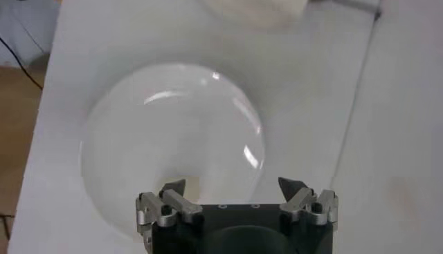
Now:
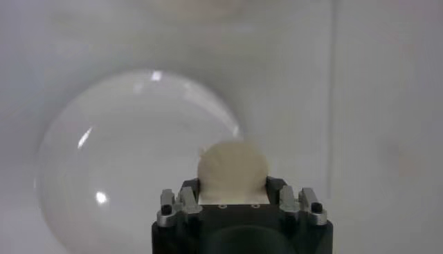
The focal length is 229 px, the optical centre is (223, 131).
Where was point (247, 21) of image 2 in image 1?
[288, 38]
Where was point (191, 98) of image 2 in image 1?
[225, 98]
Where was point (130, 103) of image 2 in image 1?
[171, 92]
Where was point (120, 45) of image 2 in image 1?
[173, 38]
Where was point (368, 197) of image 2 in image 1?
[359, 220]
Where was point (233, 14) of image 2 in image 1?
[278, 29]
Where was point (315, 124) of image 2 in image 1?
[327, 144]
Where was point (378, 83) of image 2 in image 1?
[393, 119]
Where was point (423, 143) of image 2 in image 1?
[420, 182]
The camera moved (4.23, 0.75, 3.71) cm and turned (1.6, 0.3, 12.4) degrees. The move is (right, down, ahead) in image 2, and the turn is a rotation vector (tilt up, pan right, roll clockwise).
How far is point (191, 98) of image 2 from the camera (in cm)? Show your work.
In image 1: (225, 98)
Lens distortion: small
With the camera's turn undone = (225, 98) rotated by (-1.6, -0.3, -12.4) degrees = (217, 105)
Disparity in x = 217 − 191 = 26 px
Pixels from centre = 217 − 223 = -6 px
Depth = (focal length × move right − pixels from centre × move ahead) ÷ disparity = (229 × 4.23 − (-6) × 3.71) ÷ 26 = (968.67 − (-22.26)) ÷ 26 = 990.93 ÷ 26 = 38.1 cm
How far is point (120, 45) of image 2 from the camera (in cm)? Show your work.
In image 1: (173, 38)
Lens distortion: small
With the camera's turn undone = (173, 38) rotated by (-1.6, -0.3, -12.4) degrees = (154, 58)
Disparity in x = 154 − 120 = 34 px
Pixels from centre = 154 − 223 = -69 px
Depth = (focal length × move right − pixels from centre × move ahead) ÷ disparity = (229 × 4.23 − (-69) × 3.71) ÷ 34 = (968.67 − (-255.99)) ÷ 34 = 1224.66 ÷ 34 = 36.0 cm
